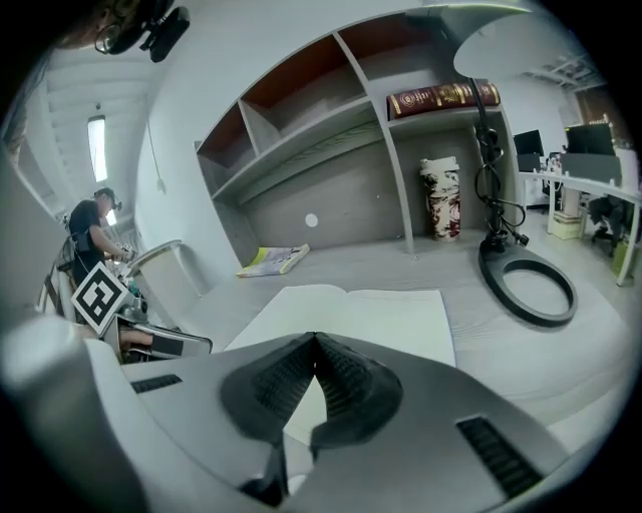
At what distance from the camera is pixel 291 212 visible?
55.2 centimetres

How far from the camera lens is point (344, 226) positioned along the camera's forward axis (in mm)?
490

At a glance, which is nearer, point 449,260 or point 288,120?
point 449,260

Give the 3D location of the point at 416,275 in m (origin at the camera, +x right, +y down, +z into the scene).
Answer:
(0.177, 0.028, 0.240)

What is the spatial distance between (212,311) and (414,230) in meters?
0.627

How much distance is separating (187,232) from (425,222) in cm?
150.8

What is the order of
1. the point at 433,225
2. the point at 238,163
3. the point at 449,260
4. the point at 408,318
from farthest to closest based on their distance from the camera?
1. the point at 238,163
2. the point at 433,225
3. the point at 449,260
4. the point at 408,318

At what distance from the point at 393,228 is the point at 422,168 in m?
0.187

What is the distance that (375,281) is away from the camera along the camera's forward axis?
0.270m

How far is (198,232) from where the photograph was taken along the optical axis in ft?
2.956

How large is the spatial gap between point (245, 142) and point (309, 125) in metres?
0.365

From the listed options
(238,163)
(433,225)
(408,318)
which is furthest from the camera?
(238,163)

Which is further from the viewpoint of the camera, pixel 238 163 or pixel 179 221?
pixel 179 221

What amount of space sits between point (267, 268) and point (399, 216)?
453 millimetres

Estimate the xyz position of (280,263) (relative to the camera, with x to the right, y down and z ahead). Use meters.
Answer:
(-0.126, 0.012, 0.504)

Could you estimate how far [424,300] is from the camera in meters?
0.183

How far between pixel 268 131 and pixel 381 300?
54.5 centimetres

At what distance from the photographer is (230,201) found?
56.8cm

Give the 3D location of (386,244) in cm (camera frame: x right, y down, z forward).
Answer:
(19.3, -4.0, 39.9)

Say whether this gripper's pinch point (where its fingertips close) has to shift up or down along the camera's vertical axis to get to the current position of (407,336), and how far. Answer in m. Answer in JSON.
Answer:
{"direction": "down", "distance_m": 0.035}

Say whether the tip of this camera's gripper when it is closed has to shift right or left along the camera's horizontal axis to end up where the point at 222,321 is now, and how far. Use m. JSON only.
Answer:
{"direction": "left", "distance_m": 0.215}

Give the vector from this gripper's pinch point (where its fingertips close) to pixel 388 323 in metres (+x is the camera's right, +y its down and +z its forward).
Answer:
(0.098, 0.028, 0.068)

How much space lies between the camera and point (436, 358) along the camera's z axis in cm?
11.0

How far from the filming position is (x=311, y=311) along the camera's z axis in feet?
0.823

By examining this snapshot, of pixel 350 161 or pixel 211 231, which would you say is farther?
pixel 211 231

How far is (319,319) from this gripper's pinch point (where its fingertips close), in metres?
0.128

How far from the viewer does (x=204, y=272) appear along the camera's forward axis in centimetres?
115.0
